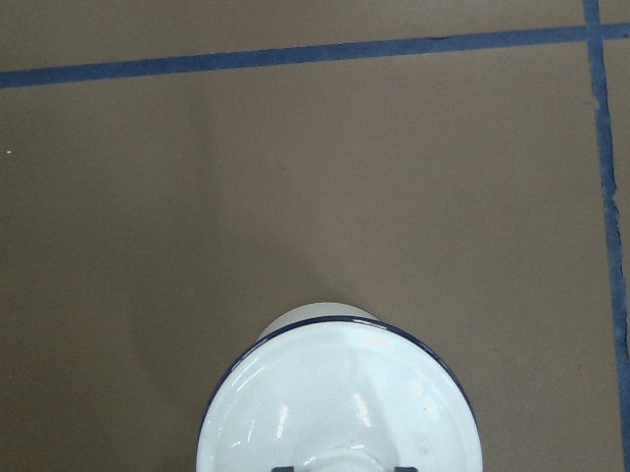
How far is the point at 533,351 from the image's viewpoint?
290mm

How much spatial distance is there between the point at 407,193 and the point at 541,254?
0.296ft

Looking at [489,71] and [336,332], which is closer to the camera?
[336,332]

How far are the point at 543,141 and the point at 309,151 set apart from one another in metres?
0.143

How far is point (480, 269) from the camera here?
11.38 inches

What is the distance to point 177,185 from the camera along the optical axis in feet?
0.930

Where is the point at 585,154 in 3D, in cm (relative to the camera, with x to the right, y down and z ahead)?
(16.5, -5.0, 29.1)

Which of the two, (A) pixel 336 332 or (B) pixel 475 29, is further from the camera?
(B) pixel 475 29

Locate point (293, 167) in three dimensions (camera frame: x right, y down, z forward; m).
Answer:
(-0.013, -0.041, 0.286)

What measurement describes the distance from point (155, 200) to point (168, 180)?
0.014 m

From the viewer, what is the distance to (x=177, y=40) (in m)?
0.284

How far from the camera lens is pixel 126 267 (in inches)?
11.14

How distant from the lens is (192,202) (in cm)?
28.4

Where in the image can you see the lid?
(342, 400)

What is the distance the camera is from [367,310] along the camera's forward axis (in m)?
0.287

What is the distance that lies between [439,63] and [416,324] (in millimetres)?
159

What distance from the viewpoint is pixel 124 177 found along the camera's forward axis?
283 mm

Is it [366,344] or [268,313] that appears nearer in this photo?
[366,344]
